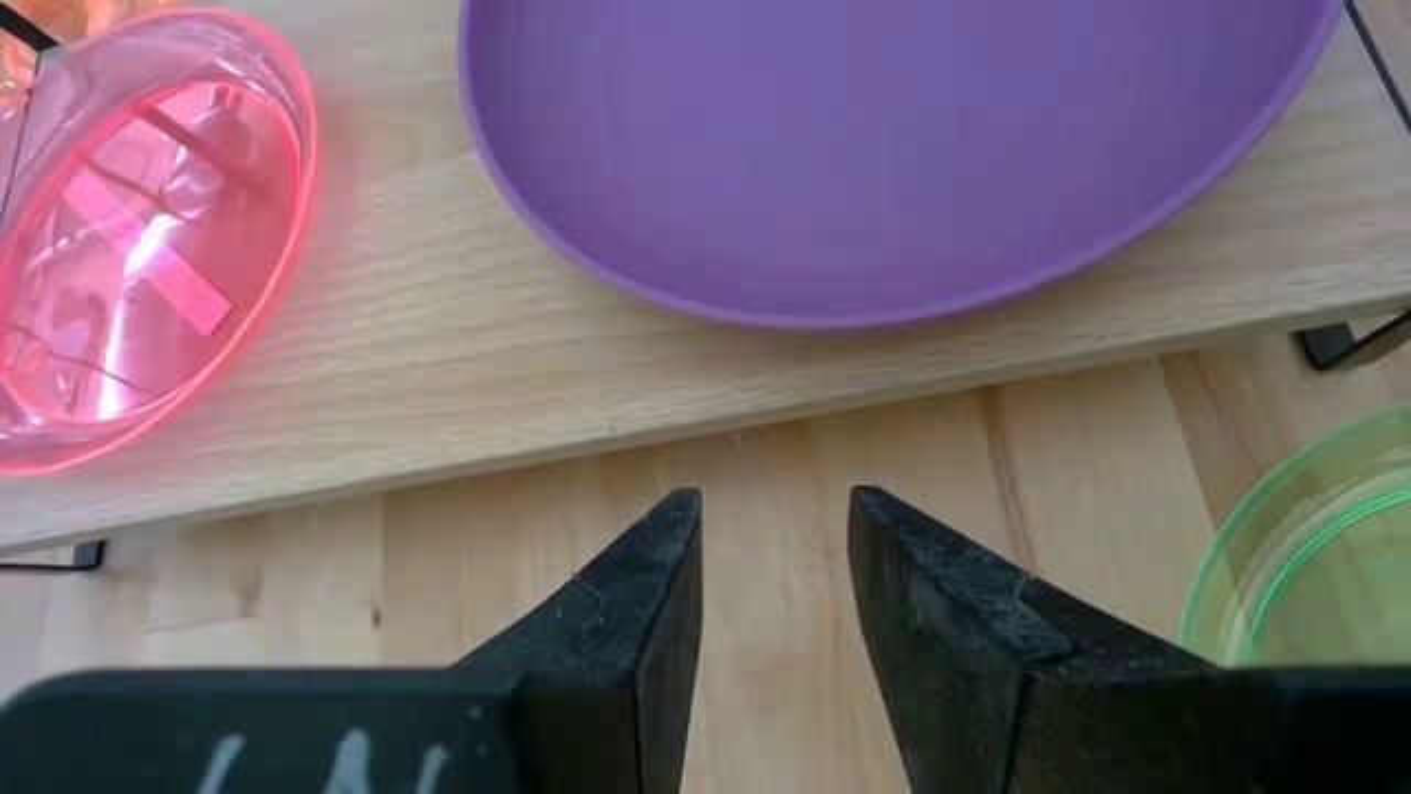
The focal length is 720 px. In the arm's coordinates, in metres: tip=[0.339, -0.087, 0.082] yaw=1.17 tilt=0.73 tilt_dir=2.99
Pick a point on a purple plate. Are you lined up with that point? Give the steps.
Purple plate: at (805, 164)
Going straight down, the gripper lands at: (822, 587)
Error right in the picture ≈ 0.005 m, ignoring height (the point only appears left of the landing spot because of the viewpoint)
Error up in the picture ≈ 0.100 m
Picture right, in the arm's axes = (cos(yaw), sin(yaw)) = (cos(1.17), sin(1.17)) = (0.390, 0.921)
Picture up, in the arm's axes = (-sin(yaw), cos(yaw)) = (-0.921, 0.390)
Move = error right × picture right + error up × picture up = 0.005 × (0.390, 0.921) + 0.100 × (-0.921, 0.390) = (-0.090, 0.044) m
Target = tip + move = (0.339, -0.087) + (-0.090, 0.044) = (0.249, -0.043) m
Length of the move = √((-0.090)² + 0.044²) = 0.100 m
Lined up (within 0.02 m)? 0.100 ≥ 0.02, so no
